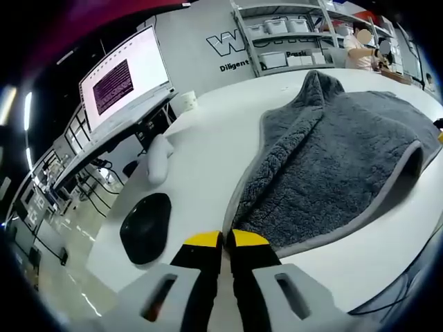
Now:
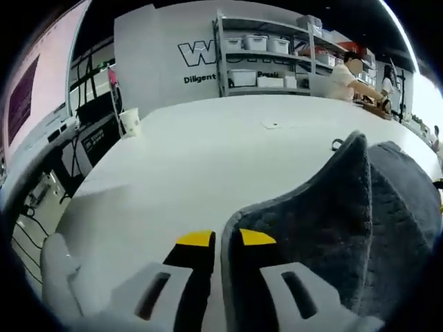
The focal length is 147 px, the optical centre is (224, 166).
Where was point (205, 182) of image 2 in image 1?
[243, 111]
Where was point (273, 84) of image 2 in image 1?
[302, 62]
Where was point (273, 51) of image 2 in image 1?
[294, 31]
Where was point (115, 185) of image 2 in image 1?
[192, 125]
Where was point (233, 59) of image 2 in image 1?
[261, 44]
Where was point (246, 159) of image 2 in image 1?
[264, 102]
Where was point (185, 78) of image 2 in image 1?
[221, 67]
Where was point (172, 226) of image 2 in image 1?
[228, 124]
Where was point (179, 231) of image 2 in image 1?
[232, 124]
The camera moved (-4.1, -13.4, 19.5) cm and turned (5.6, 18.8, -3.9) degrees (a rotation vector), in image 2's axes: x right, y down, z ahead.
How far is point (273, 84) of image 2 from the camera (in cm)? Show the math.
Same point in image 1: (302, 62)
Lens distortion: too large to triangulate
Depth by eye ≈ 226.0 cm
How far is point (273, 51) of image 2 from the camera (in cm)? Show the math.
Same point in image 1: (294, 31)
Lens distortion: too large to triangulate
Depth by eye ≈ 174.7 cm
